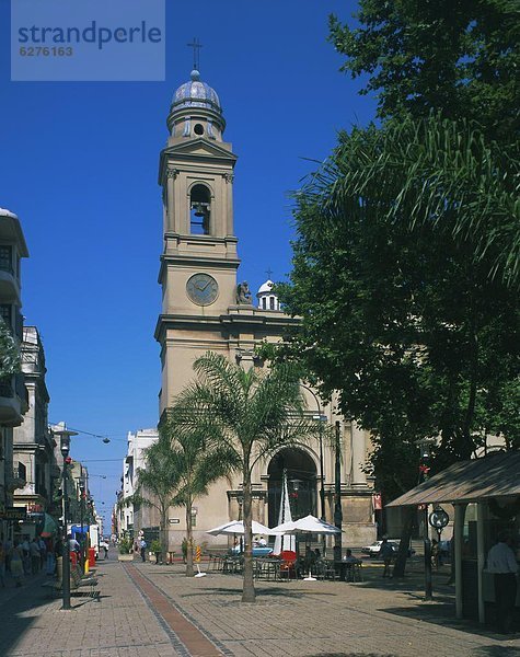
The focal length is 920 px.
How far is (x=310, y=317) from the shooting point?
93.9ft

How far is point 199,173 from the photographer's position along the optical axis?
6456cm

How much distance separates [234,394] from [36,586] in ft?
46.9

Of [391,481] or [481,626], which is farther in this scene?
[391,481]

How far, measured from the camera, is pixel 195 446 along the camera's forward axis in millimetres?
25688

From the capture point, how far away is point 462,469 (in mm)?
18344

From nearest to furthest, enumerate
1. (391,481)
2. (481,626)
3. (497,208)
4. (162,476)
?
(497,208) < (481,626) < (391,481) < (162,476)

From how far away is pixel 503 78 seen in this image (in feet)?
56.0

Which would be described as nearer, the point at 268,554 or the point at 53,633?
the point at 53,633

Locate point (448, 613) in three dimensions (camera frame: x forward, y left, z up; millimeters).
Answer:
(18625, -3799, -5754)

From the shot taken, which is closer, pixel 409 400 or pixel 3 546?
pixel 409 400

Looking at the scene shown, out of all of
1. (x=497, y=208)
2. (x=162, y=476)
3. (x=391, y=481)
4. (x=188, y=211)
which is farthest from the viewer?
(x=188, y=211)

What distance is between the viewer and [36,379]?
2611 inches

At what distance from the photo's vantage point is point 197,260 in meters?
64.0

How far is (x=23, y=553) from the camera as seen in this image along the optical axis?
45.3 m

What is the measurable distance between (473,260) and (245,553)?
1228 cm

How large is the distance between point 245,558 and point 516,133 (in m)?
12.8

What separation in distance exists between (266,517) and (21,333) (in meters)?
25.8

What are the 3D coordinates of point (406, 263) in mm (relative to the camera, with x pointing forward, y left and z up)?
(18688, -2970, 1319)

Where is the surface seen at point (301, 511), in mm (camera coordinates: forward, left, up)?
(68188, -3073, -13545)

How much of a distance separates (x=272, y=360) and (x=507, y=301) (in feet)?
56.9

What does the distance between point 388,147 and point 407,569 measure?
30.4m

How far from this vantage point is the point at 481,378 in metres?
23.9
